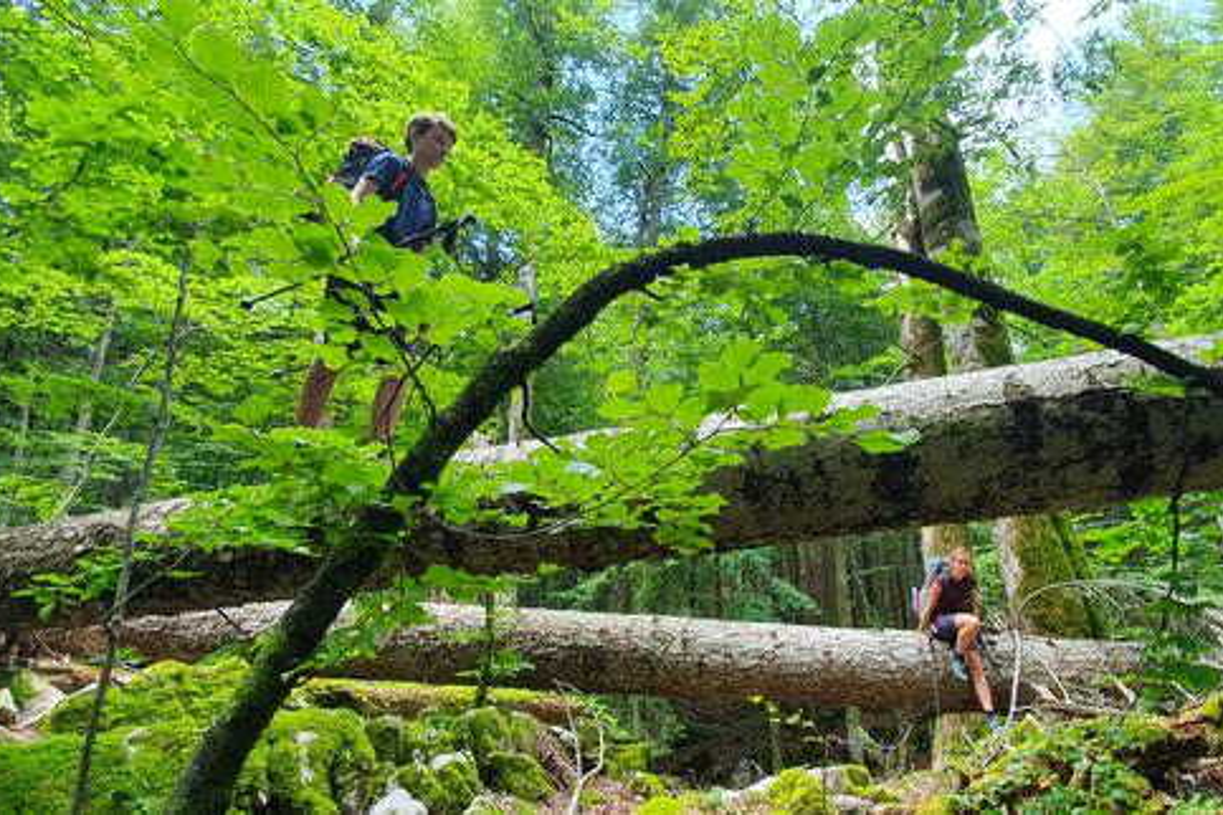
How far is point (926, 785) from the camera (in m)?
4.537
